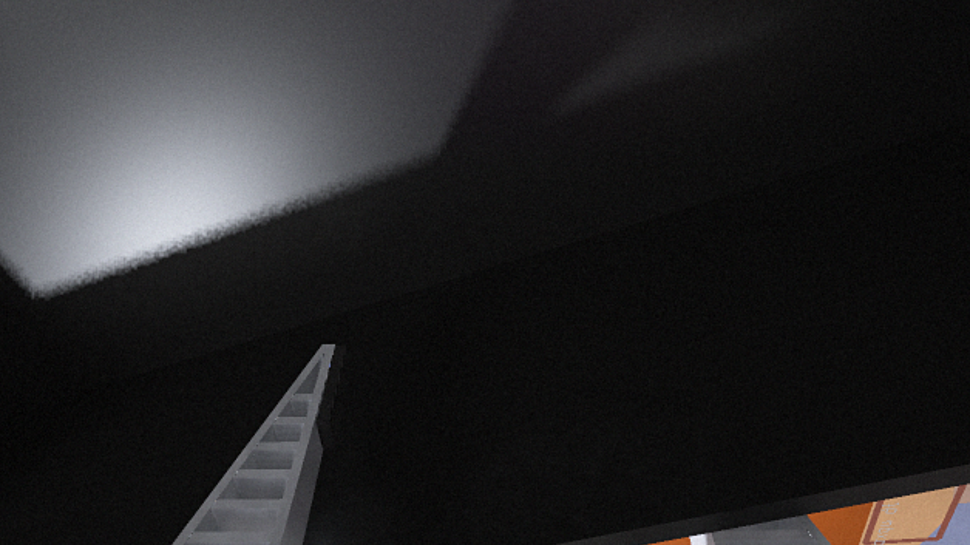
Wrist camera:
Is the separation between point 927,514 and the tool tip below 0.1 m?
No.
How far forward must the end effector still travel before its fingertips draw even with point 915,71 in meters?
Approx. 0.03 m.
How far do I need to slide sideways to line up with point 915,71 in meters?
Right 0.08 m.
